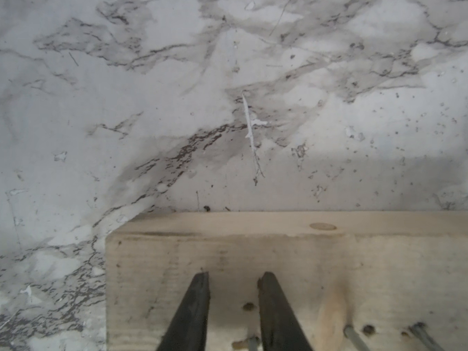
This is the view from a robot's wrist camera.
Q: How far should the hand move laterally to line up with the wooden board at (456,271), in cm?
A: right: 8.0 cm
